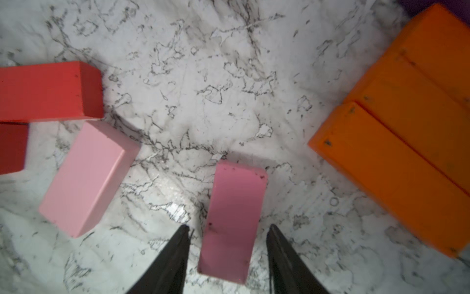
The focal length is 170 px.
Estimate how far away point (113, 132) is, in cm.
10.1
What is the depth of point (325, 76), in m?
0.100
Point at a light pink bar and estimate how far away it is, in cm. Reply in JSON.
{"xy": [88, 177], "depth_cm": 9.5}
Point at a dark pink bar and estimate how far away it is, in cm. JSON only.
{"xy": [236, 203], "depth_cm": 8.9}
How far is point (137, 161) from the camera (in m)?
0.109
